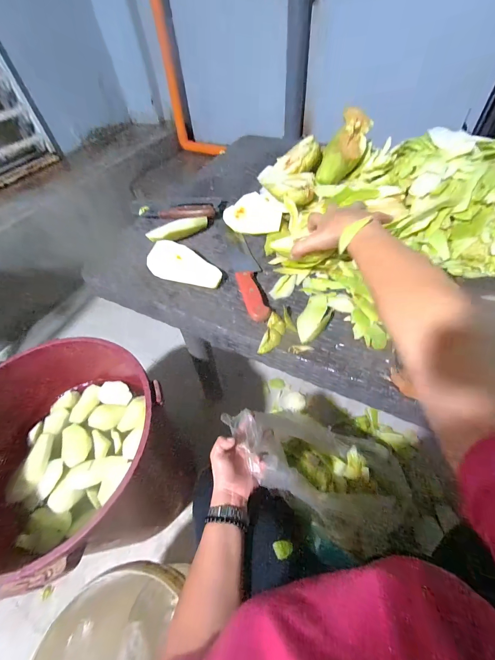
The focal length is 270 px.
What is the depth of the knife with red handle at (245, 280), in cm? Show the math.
Edge pixels: (231, 229), (258, 322)
Real size ≈ 17.4 cm
Size in the image = √((258 - 231)² + (322 - 229)²) = 97 px
Distance from the camera = focal length · real size / size in the image = 270 · 17.4 / 97 = 48.4 cm
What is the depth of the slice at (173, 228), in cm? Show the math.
Edge pixels: (147, 238), (208, 221)
Real size ≈ 13.1 cm
Size in the image = √((208 - 147)² + (238 - 221)²) = 63 px
Distance from the camera = focal length · real size / size in the image = 270 · 13.1 / 63 = 56.1 cm
